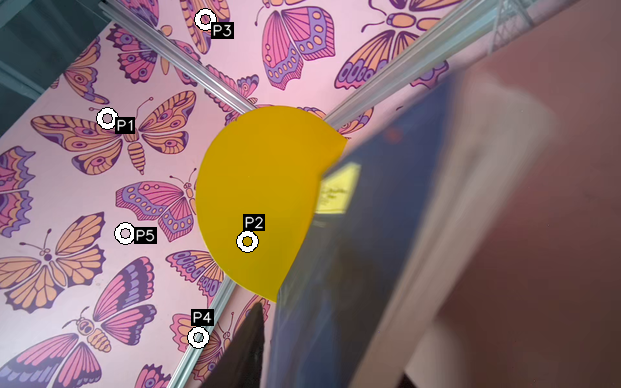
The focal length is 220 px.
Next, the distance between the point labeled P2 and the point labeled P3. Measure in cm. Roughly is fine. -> 44 centimeters
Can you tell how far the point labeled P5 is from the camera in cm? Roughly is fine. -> 51 centimeters
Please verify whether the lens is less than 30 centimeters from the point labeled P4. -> no
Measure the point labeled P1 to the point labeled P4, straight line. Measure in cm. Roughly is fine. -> 53 centimeters
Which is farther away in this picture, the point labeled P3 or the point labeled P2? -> the point labeled P3
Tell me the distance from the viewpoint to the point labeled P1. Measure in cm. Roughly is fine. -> 52 centimeters
